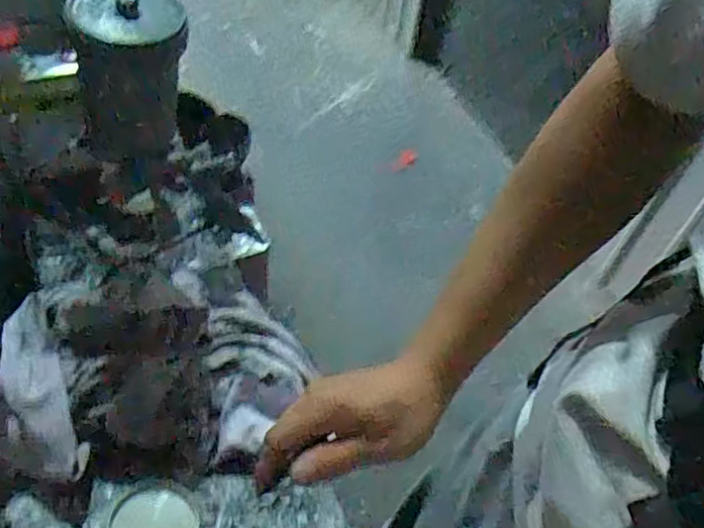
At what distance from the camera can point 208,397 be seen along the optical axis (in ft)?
1.948

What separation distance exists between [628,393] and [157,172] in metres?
0.506

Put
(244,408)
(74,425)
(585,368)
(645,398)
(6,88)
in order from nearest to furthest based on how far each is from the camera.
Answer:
1. (645,398)
2. (585,368)
3. (74,425)
4. (244,408)
5. (6,88)

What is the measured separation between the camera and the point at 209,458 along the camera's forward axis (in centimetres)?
57.1

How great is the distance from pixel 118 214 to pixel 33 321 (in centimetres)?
16.8

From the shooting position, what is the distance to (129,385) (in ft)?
1.838

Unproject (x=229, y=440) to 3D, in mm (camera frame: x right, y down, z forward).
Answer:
(-116, 166, 575)

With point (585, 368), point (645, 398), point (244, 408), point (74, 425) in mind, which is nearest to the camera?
point (645, 398)

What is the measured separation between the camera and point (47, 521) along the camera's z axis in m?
0.506

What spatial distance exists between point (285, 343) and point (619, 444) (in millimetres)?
384

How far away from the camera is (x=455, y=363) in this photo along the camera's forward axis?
43.5 cm

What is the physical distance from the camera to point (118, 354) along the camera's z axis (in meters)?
0.559

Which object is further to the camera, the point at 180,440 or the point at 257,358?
the point at 257,358

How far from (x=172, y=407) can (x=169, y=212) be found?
0.783 feet

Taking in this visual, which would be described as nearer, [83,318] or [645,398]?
[645,398]

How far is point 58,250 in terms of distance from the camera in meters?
0.655

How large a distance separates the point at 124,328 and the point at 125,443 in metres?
0.106

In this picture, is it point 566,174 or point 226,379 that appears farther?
point 226,379

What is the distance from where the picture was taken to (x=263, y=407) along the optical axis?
23.61 inches

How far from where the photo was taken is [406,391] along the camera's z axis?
1.390 feet

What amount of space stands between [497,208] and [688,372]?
0.161m

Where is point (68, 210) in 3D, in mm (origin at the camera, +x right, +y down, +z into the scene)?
(-302, -57, 642)

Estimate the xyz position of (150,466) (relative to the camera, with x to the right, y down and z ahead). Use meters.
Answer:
(-0.185, 0.186, 0.550)
